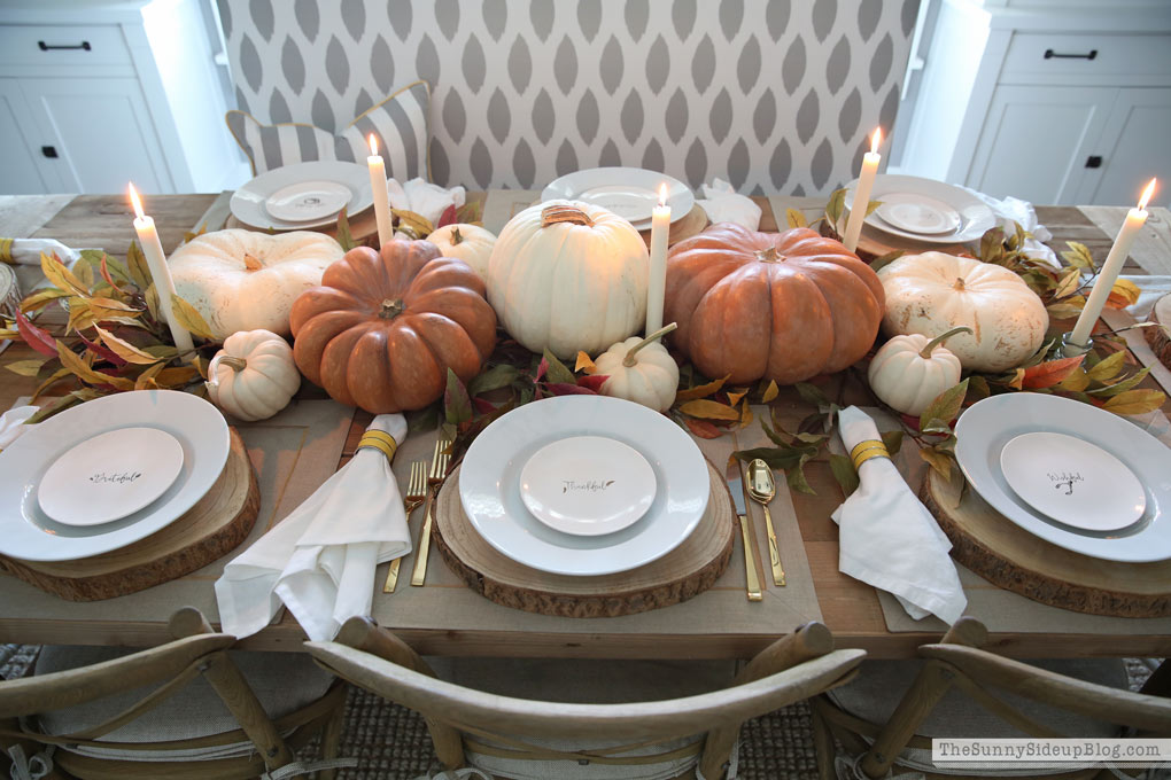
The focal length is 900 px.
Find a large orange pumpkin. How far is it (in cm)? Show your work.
Location: (770, 304)
Edges: (667, 293), (881, 316)
Apparent span = sqrt((881 - 667)**2 + (316 - 293)**2) = 215 px
True span ~ 27.9 cm
Distance = focal length * true span / apparent span = 900 * 27.9 / 215 = 116.8 cm
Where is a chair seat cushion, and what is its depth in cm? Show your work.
Location: (185, 704)
Edges: (38, 718), (328, 687)
Apparent span = sqrt((328 - 38)**2 + (718 - 687)**2) = 292 px
True span ~ 37.4 cm
Distance = focal length * true span / apparent span = 900 * 37.4 / 292 = 115.3 cm
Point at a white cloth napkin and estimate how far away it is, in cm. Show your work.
Location: (324, 550)
Edges: (237, 637), (405, 419)
Apparent span = sqrt((405 - 237)**2 + (637 - 419)**2) = 275 px
True span ~ 30.2 cm
Distance = focal length * true span / apparent span = 900 * 30.2 / 275 = 98.8 cm
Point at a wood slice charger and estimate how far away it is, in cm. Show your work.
Location: (588, 590)
Edges: (446, 561), (726, 566)
Apparent span = sqrt((726 - 446)**2 + (566 - 561)**2) = 280 px
True span ~ 30.1 cm
Distance = focal length * true span / apparent span = 900 * 30.1 / 280 = 96.8 cm
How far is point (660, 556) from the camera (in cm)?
93.5
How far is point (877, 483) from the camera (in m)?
1.043
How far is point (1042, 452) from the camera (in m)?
1.076
